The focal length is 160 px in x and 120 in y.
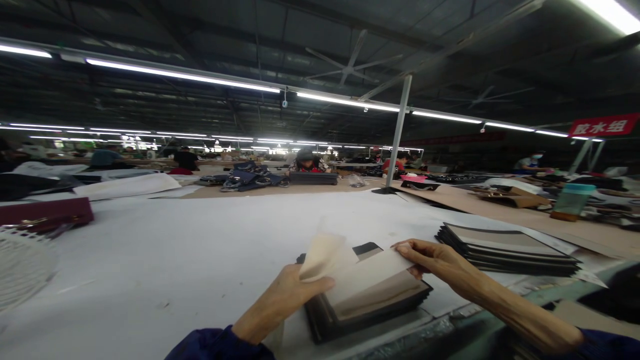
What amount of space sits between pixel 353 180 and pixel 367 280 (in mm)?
1269

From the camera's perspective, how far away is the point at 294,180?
143.8cm

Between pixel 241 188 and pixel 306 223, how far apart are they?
2.384ft

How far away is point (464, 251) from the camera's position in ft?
1.300

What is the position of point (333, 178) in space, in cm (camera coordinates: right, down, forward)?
(15.1, -4.7, 152.2)

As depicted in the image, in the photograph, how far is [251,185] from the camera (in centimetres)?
116.5

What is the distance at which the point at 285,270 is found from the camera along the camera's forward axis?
0.758 feet

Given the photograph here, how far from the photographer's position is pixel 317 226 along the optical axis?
1.924 ft

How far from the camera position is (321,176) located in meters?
1.506

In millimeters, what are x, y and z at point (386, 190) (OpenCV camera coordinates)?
(520, 80, 1173)

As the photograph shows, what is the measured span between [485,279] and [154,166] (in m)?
6.263

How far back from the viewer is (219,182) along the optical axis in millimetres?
1294

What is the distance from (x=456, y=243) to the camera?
436mm

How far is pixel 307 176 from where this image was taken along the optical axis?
1486 mm

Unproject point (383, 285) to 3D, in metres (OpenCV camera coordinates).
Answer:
(0.101, 0.209, 0.237)

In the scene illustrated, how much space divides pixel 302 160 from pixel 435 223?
1.269 metres
